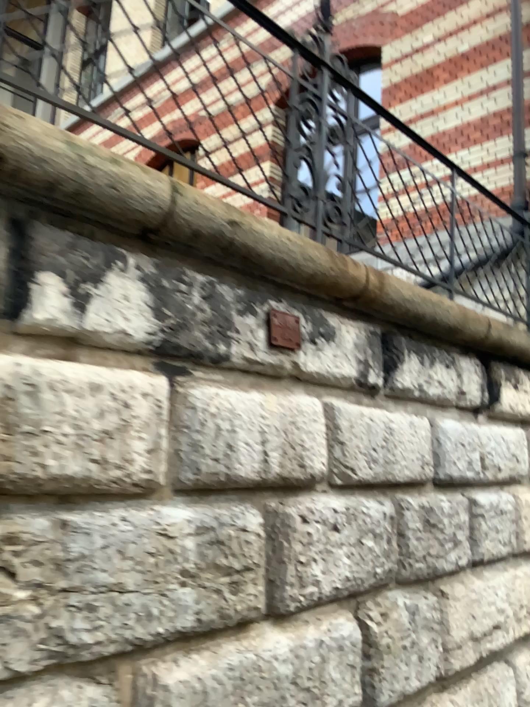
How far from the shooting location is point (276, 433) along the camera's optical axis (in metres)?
2.24

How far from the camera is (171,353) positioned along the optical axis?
79.4 inches

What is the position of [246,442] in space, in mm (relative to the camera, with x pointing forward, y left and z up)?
(2139, 67, -351)

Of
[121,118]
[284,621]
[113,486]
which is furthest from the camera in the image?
[284,621]

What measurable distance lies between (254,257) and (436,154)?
1972mm

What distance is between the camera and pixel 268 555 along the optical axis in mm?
2191

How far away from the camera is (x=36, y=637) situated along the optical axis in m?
1.48

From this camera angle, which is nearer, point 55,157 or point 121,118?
point 55,157

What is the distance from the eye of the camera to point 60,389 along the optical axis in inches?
64.7

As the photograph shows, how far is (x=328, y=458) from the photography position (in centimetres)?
247

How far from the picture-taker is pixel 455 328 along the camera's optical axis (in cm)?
328

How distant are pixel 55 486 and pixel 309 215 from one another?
67.7 inches

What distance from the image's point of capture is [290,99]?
9.00 feet

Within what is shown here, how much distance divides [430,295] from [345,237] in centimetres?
58

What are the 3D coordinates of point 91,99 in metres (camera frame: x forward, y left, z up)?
(1.97, 0.58, 0.83)

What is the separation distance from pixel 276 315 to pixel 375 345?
770 millimetres

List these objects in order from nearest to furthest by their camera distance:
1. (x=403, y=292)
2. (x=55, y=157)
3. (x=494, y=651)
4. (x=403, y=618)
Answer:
(x=55, y=157), (x=403, y=618), (x=403, y=292), (x=494, y=651)

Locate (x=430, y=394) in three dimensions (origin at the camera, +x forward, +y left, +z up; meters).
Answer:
(3.30, -0.94, -0.28)

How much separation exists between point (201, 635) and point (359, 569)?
870 mm

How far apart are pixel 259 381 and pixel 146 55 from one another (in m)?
1.30

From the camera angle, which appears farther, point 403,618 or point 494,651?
point 494,651

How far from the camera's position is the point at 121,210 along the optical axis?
72.9 inches

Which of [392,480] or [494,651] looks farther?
[494,651]
